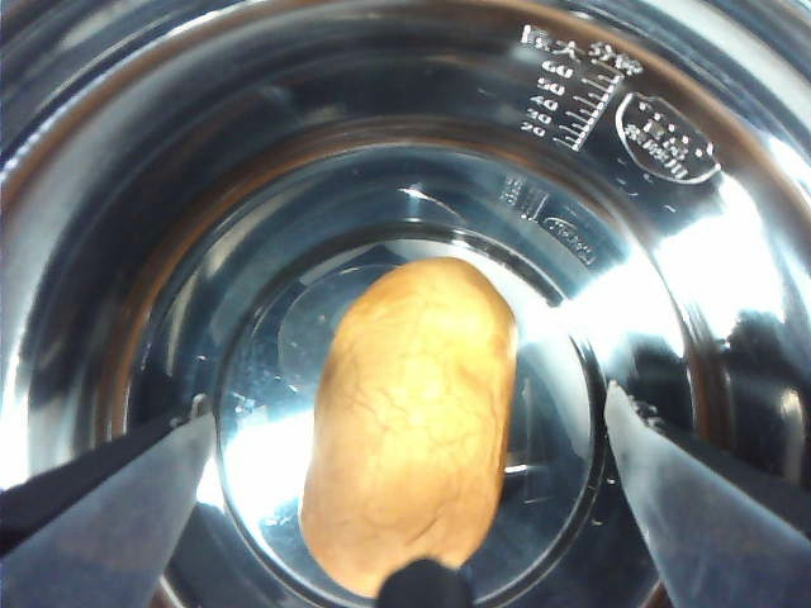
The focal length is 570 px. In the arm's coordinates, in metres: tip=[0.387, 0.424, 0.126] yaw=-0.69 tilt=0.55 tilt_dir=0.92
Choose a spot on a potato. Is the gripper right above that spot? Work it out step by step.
Potato: pixel (412, 424)
Where the gripper would land: (414, 412)
Offset right in the image ≈ -0.001 m
Offset up in the image ≈ -0.002 m
Image right, in the arm's axes = (cos(yaw), sin(yaw)) = (cos(-0.69), sin(-0.69)) = (0.771, -0.637)
Image up, in the arm's axes = (-sin(yaw), cos(yaw)) = (0.637, 0.771)
Move = offset right × image right + offset up × image up = -0.001 × (0.771, -0.637) + (-0.002) × (0.637, 0.771) = (-0.002, -0.001) m
Target = tip + move = (0.387, 0.424) + (-0.002, -0.001) = (0.385, 0.423) m
Length of the move = √((-0.002)² + (-0.001)²) = 0.002 m
Lined up (within 0.02 m)? 0.002 < 0.02, so yes
